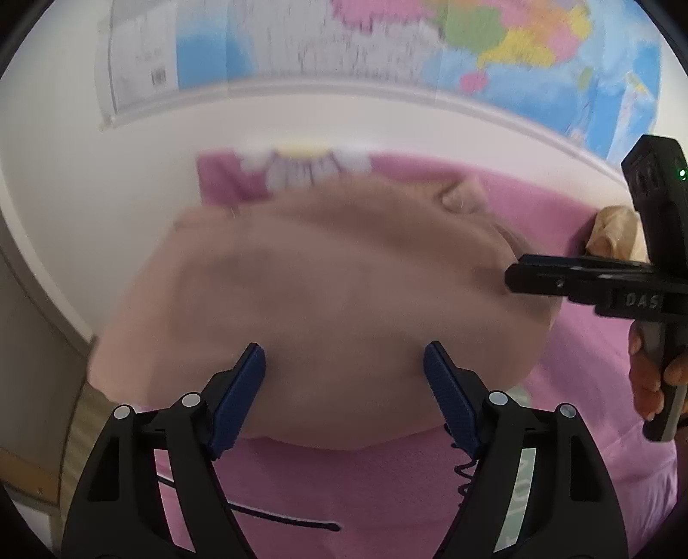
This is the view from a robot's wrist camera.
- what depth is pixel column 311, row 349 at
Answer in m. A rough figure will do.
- About 0.13 m.
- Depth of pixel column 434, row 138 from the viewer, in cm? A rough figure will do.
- About 26 cm.
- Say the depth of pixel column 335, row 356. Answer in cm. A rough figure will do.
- About 13 cm.
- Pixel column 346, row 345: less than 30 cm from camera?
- Yes.
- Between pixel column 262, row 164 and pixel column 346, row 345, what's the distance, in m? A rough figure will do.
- About 0.24 m.
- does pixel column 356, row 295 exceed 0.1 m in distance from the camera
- Yes.
